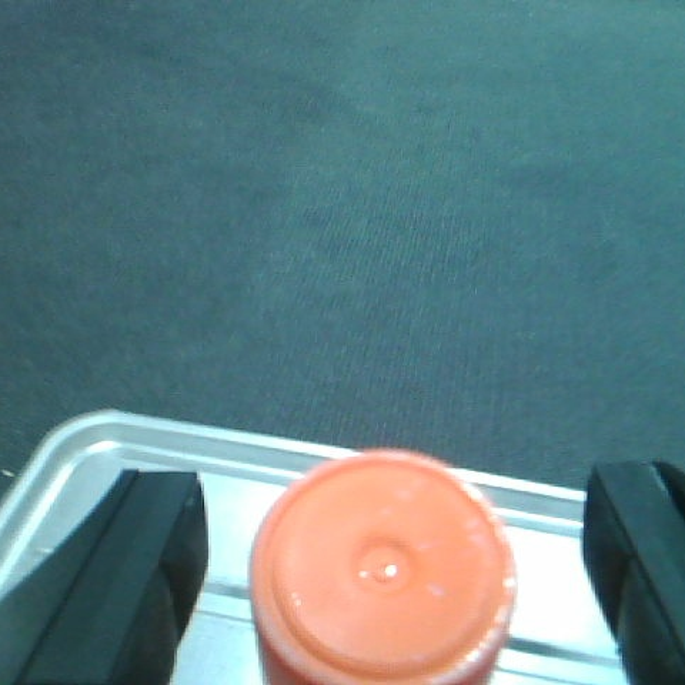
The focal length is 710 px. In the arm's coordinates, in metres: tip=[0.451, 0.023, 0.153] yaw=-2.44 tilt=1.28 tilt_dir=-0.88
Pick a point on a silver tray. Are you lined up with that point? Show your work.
Silver tray: at (560, 642)
Going straight down, the gripper lands at: (388, 496)
Gap right in the picture ≈ 0.049 m
Gap up in the picture ≈ 0.020 m, after correcting for the viewing angle (in raw pixels, the point is below the landing spot)
Picture right, in the arm's axes = (cos(yaw), sin(yaw)) = (cos(-2.44), sin(-2.44)) = (-0.764, -0.645)
Picture up, in the arm's axes = (-sin(yaw), cos(yaw)) = (0.645, -0.764)
Move = gap right × picture right + gap up × picture up = 0.049 × (-0.764, -0.645) + 0.020 × (0.645, -0.764) = (-0.025, -0.047) m
New position = tip + move = (0.451, 0.023) + (-0.025, -0.047) = (0.426, -0.024) m
Length of the move = √((-0.025)² + (-0.047)²) = 0.053 m
Lined up (within 0.02 m)? 0.053 ≥ 0.02, so no
